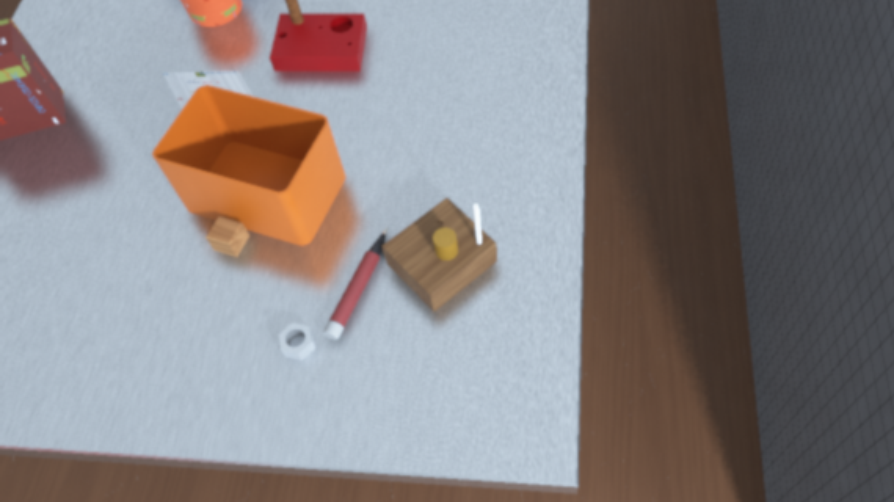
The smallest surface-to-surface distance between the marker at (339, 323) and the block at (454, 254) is 0.3 in.
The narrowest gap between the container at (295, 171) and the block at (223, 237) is 0.3 in.
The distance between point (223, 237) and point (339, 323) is 6.7 in.
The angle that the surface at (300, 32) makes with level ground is 1°.
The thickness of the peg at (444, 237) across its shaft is 1.0 in.
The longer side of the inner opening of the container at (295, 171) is 6.2 in.
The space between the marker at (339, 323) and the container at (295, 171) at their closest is 2.7 in.
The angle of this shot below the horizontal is 59°.
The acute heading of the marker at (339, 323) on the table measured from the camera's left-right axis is 67°.
